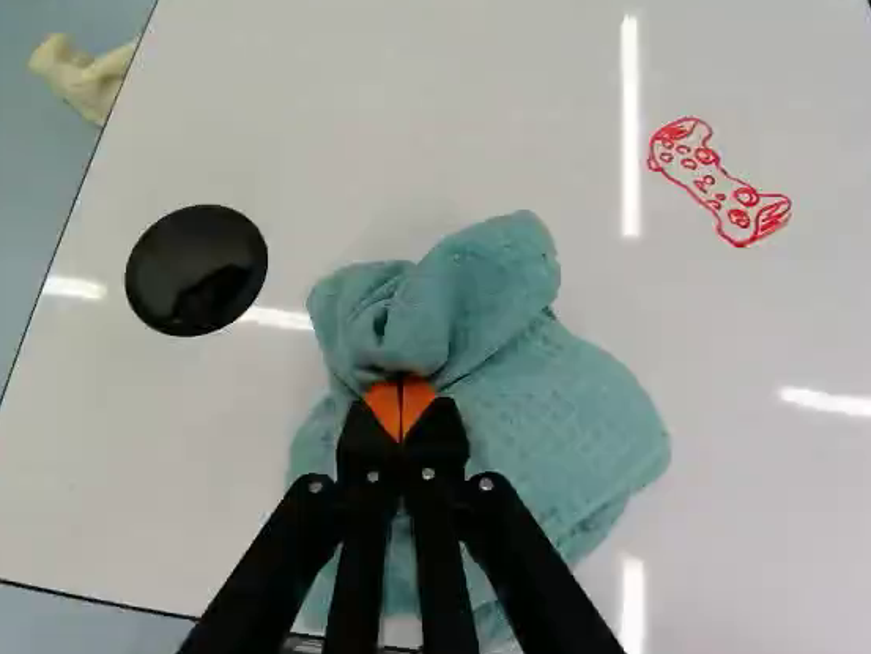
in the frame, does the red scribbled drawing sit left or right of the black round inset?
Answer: Right
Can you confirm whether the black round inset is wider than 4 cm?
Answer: Yes
